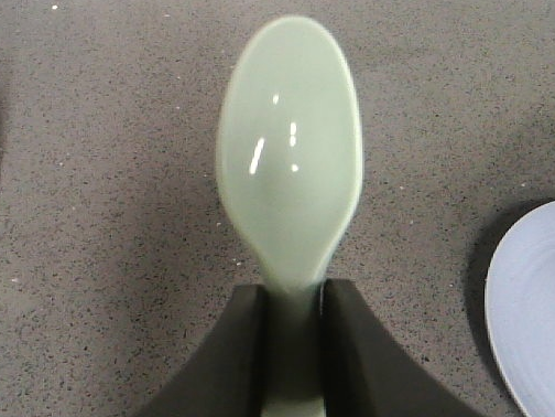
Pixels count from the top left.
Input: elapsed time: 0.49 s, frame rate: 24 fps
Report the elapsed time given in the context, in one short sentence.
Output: The elapsed time is 0.49 s.
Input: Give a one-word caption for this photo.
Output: Spoon
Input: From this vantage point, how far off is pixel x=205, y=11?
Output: 22.1 inches
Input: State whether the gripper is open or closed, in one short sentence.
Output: The gripper looks closed, with its dark fingers together on the handle.
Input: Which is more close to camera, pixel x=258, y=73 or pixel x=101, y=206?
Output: Pixel x=258, y=73
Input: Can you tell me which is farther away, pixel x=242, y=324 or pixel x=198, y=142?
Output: Pixel x=198, y=142
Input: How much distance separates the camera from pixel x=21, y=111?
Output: 19.2 inches
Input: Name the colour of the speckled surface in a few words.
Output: Greyish brown with dark specks
